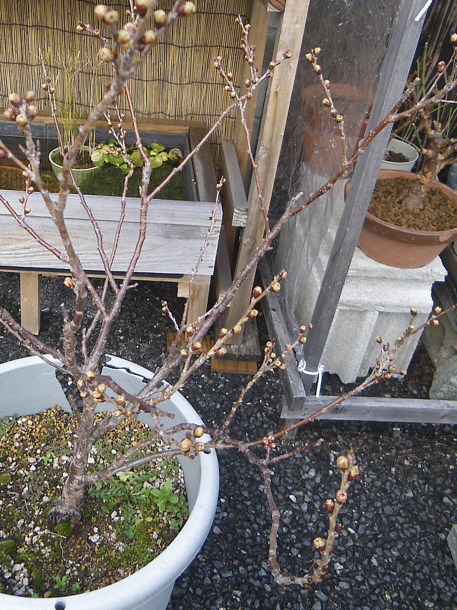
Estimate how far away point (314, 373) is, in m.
1.843
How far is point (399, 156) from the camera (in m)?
2.453
